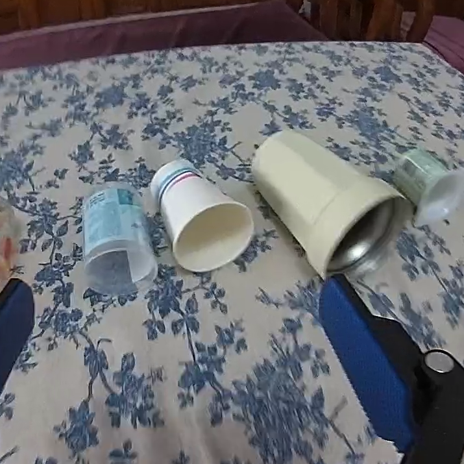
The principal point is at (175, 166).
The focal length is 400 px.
**Question:** Give the position of the cream tumbler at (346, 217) in the camera frame (x forward, y left, z up), in m.
**Answer:** (0.262, -0.119, -0.031)

**Question:** Express the location of the white paper cup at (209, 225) relative to the camera as a 3D vector in m, with the axes being x forward, y left, z up.
**Answer:** (0.322, -0.026, -0.043)

